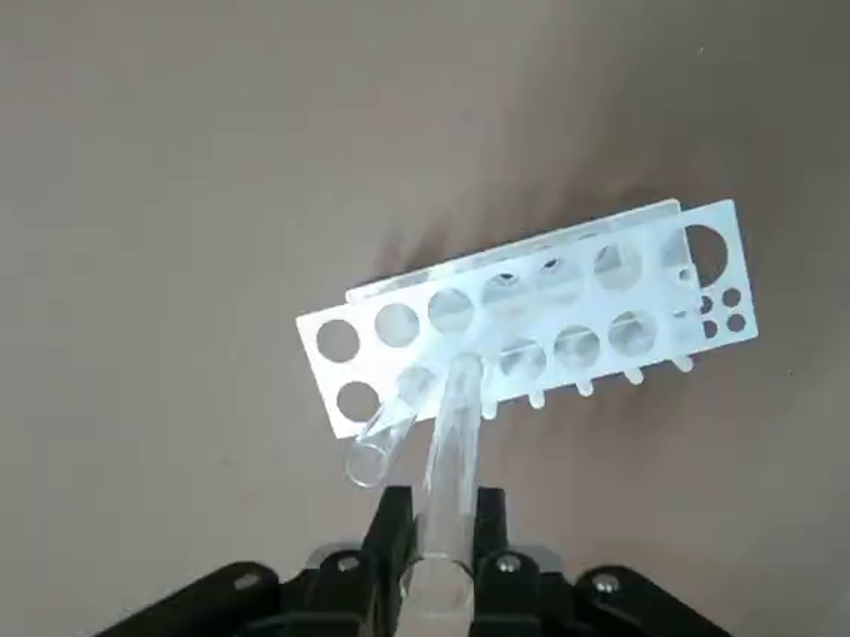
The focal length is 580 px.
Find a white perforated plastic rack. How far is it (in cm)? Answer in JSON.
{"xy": [581, 304], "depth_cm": 28.2}
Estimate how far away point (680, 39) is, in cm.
33.8
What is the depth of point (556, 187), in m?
0.362
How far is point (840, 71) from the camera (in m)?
0.337
